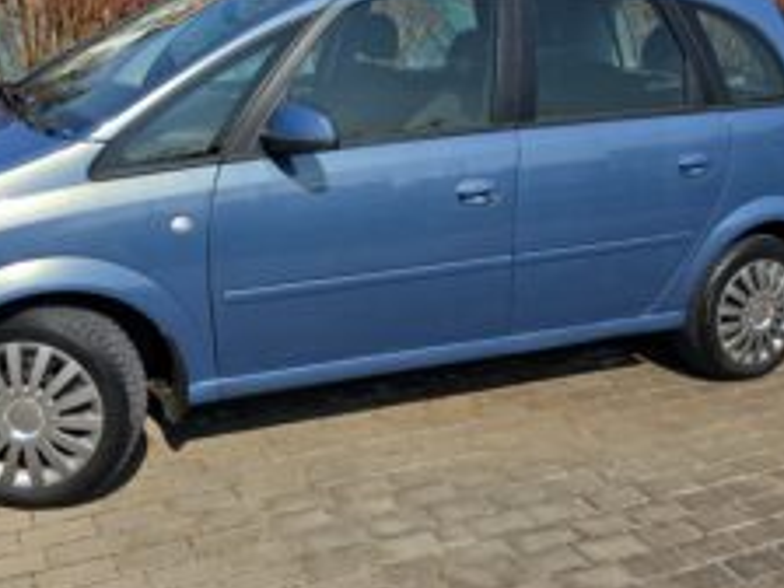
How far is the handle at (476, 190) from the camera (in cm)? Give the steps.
Opposite edges: (454, 191), (497, 191)
Physical size ~ 13.8 cm
Apparent size = 497 - 454 = 43 px
Focal length ~ 930 px
Depth = focal length * physical size / apparent size = 930 * 13.8 / 43 = 298.5 cm
